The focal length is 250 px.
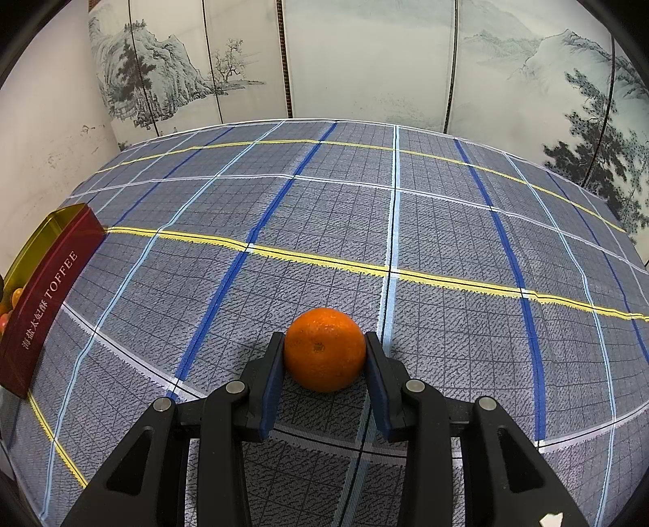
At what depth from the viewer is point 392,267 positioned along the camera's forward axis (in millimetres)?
160

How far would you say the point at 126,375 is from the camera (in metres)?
0.113

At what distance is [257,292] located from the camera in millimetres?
152

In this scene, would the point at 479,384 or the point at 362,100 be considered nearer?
the point at 479,384

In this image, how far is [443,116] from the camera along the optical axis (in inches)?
22.07

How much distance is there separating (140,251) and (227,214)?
0.307 feet

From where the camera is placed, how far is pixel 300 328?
104mm

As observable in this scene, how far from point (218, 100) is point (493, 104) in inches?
42.67

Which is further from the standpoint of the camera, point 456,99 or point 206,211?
point 456,99

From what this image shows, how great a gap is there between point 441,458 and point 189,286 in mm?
171

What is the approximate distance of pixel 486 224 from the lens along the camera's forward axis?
188mm

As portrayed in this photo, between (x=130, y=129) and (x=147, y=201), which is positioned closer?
(x=147, y=201)

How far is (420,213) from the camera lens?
0.197 m

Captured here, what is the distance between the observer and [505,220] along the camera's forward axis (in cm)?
19.2

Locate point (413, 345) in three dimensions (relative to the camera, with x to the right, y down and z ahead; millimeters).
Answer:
(49, 38, 125)

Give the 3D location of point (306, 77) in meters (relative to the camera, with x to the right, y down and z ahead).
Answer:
(-0.048, -0.600, 0.579)

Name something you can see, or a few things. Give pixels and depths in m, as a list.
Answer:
- blue-grey checked cloth (365,211): 0.201 m
- orange (325,349): 0.098 m

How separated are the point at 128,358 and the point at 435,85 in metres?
0.827
